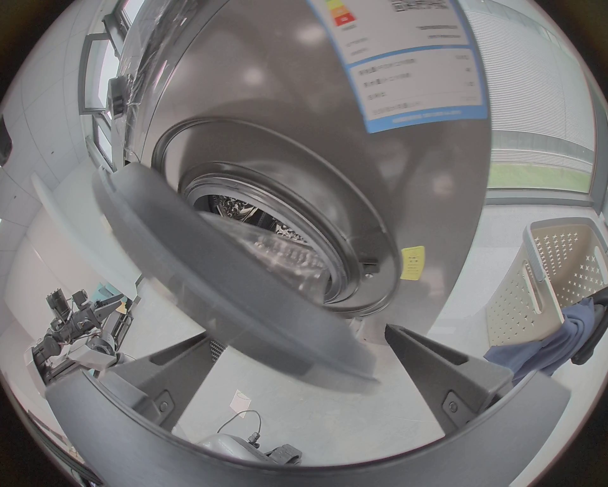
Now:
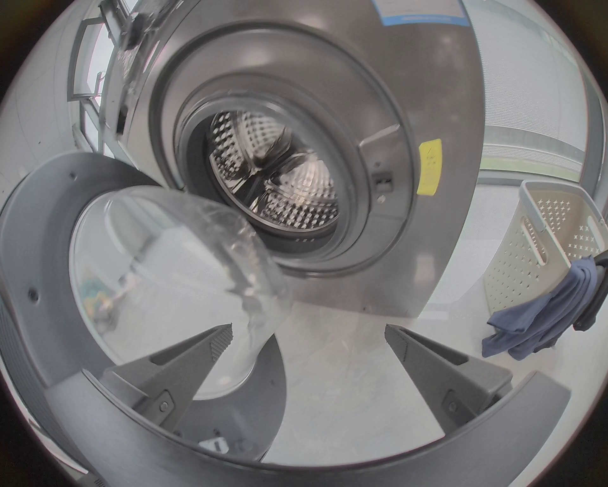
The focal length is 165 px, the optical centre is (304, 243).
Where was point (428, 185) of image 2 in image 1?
[411, 274]
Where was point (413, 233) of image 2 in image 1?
[399, 300]
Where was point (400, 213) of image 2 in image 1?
[386, 287]
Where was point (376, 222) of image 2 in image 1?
[365, 289]
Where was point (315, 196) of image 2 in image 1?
hidden
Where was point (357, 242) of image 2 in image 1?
[351, 298]
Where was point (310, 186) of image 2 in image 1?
hidden
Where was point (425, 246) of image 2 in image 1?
[412, 309]
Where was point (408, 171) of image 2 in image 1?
[392, 262]
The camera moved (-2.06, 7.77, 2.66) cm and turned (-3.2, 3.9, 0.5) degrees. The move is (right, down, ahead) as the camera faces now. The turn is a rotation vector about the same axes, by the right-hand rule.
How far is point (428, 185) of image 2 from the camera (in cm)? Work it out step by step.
In image 1: (411, 274)
Lens distortion: too large to triangulate
Depth by eye ≈ 13.1 cm
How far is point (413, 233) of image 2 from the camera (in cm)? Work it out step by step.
In image 1: (399, 300)
Lens distortion: too large to triangulate
Depth by eye ≈ 18.4 cm
